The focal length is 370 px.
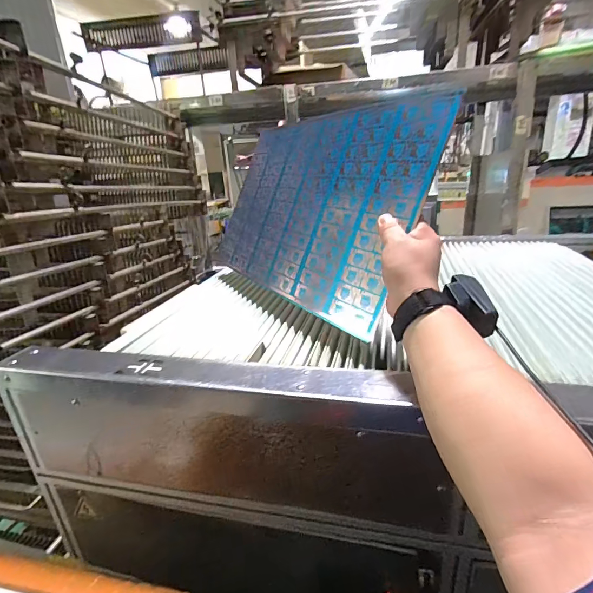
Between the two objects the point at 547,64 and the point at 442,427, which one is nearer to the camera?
the point at 442,427

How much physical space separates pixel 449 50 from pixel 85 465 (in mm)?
1374

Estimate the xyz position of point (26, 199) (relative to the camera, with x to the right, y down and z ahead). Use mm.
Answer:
(-456, -163, 643)

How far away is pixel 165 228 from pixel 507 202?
3.439 feet

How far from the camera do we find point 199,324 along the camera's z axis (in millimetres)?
605

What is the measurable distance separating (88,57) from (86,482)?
139.3cm

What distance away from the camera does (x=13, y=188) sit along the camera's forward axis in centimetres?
60.8

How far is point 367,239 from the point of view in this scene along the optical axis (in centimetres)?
47.6

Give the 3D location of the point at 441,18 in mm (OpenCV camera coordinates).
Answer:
(427, -816, 1099)

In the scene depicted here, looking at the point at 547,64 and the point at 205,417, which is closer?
the point at 205,417

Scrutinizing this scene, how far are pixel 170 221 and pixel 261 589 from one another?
2.910 ft

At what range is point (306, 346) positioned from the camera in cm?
51.3

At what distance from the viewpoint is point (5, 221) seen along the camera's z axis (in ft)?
1.928

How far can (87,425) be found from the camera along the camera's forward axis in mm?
492

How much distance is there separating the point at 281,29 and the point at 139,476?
5.062 feet

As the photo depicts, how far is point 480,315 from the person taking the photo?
34.9cm

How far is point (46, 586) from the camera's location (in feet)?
1.553

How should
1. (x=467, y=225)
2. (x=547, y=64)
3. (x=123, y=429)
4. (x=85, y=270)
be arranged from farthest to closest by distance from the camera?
(x=467, y=225)
(x=547, y=64)
(x=85, y=270)
(x=123, y=429)

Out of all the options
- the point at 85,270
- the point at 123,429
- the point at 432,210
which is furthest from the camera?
the point at 432,210

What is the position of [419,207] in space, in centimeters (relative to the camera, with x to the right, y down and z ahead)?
(14.2, -10.2, 42.4)

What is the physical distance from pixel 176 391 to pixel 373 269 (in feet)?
0.914

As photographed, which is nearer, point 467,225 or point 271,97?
point 271,97

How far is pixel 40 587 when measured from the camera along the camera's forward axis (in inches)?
18.66
